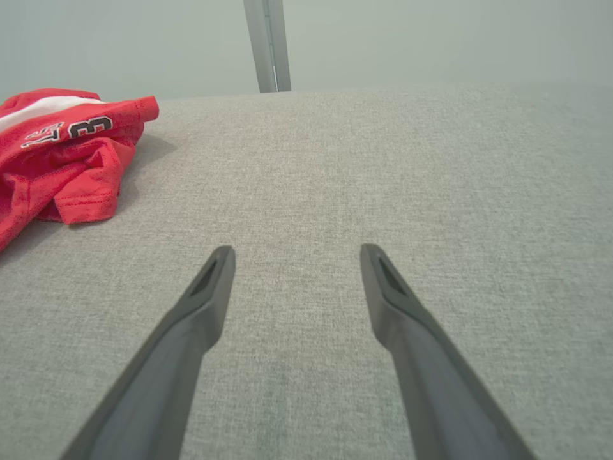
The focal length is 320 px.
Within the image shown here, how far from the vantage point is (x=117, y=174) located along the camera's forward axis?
8.43 inches

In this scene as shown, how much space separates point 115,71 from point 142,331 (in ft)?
2.328

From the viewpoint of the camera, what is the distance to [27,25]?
589mm

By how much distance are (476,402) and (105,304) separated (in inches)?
6.84

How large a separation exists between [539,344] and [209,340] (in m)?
0.141

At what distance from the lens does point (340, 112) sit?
0.307m

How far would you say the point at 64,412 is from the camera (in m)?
0.128

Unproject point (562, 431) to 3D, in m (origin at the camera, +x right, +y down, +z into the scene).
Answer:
(0.096, 0.075, 0.120)

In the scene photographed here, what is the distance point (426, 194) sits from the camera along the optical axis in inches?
8.25

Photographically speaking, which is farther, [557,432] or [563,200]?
[563,200]

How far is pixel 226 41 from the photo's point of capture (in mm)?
592

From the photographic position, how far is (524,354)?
139 millimetres

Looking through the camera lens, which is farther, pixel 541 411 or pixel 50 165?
pixel 50 165

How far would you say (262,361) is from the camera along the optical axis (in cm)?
14.0

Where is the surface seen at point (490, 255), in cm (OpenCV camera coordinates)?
(9.7, 1.4, 17.3)

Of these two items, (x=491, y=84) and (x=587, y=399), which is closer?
(x=587, y=399)

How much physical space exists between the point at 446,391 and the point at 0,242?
10.09 inches
